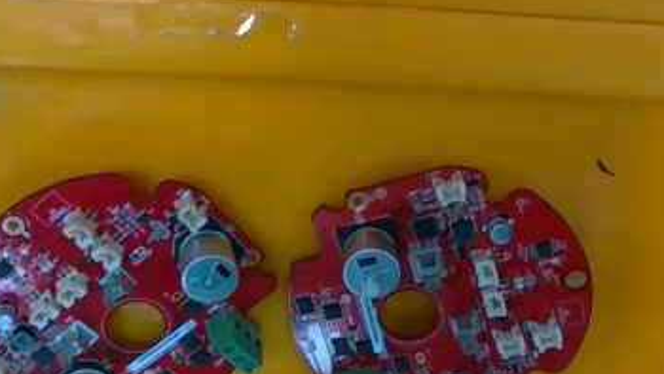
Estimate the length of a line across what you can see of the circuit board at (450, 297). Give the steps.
Actual size ≈ 9.2 cm
Edges: (289, 297), (590, 297)
Size in pixels = 590 − 289 = 301 px
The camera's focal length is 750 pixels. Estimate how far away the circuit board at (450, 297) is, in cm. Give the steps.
Depth = focal length × actual size / size in pixels = 750 × 9.2 / 301 = 22.9 cm
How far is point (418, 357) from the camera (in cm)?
24.2
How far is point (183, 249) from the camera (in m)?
0.218
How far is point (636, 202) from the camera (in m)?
0.227
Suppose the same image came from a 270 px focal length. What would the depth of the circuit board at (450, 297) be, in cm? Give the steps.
Depth = focal length × actual size / size in pixels = 270 × 9.2 / 301 = 8.3 cm
